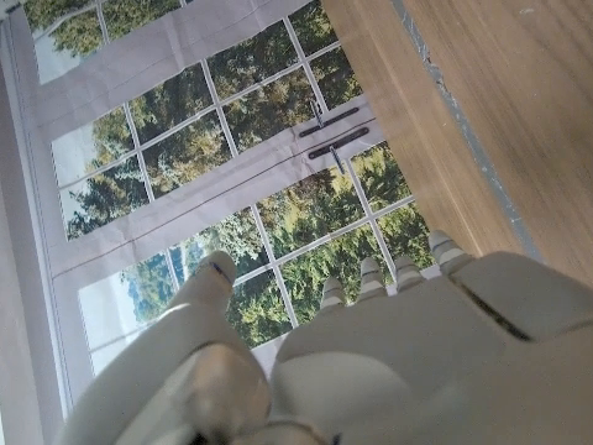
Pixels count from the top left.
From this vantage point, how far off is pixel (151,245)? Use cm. 59.8 centimeters
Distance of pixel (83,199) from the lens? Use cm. 65.9 centimeters
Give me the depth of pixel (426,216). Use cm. 45.0 centimeters
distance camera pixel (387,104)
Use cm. 41.3 centimeters
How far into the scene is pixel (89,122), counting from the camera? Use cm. 69.5 centimeters
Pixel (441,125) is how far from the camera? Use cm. 26.9 centimeters
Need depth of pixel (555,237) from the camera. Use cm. 16.7 centimeters
